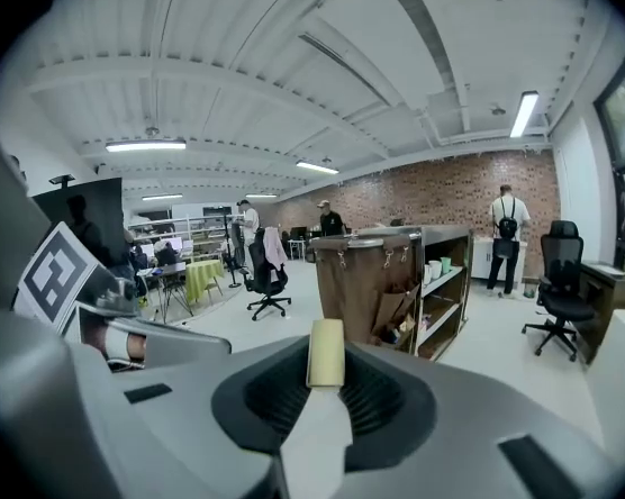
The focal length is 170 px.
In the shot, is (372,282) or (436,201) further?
(436,201)

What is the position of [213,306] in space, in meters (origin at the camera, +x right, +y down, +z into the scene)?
(-1.663, 0.925, 2.543)

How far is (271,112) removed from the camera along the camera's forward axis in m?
2.124

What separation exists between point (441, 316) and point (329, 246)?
92.6 centimetres

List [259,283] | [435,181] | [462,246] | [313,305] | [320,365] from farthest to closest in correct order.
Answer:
[435,181] → [313,305] → [259,283] → [462,246] → [320,365]

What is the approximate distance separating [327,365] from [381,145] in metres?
4.107

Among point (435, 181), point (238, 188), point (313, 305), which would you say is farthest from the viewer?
point (238, 188)

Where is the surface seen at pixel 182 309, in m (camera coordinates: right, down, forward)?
(-2.188, 0.979, 2.394)

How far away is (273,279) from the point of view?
2.081m

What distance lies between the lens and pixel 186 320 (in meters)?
2.066

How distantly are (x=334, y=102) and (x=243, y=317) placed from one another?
323.8 centimetres

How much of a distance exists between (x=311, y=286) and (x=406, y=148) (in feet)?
11.740

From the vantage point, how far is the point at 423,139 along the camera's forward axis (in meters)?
2.715

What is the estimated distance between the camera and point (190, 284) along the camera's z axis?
248.2 centimetres

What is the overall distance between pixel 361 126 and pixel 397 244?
2973mm

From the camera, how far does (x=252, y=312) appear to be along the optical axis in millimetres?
2275

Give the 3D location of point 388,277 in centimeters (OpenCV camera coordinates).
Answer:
(26.5, 9.6, 55.3)

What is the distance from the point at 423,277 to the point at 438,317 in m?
0.525

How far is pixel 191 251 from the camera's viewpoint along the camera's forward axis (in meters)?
4.257

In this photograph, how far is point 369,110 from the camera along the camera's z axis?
80.91 inches

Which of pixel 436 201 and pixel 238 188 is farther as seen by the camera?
pixel 238 188

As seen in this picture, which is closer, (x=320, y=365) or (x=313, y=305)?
(x=320, y=365)

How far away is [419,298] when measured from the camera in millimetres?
620
